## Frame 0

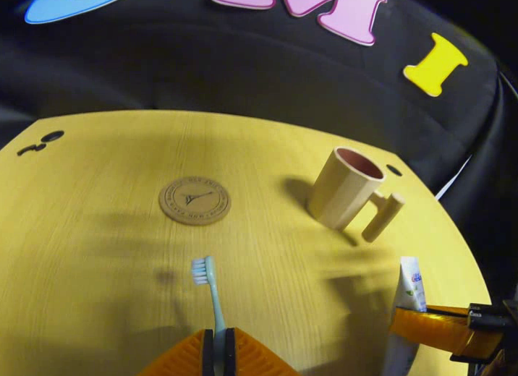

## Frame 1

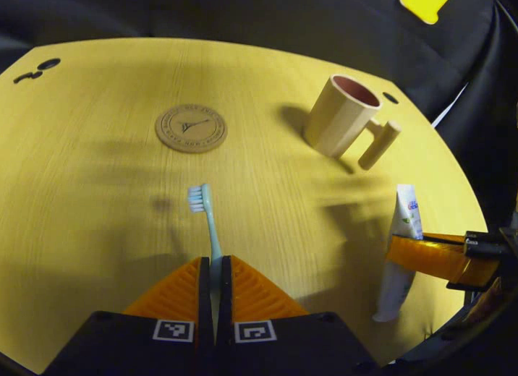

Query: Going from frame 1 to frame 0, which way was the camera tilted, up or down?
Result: up
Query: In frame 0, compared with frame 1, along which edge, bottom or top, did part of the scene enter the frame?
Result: top
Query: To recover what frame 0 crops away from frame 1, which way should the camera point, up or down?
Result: down
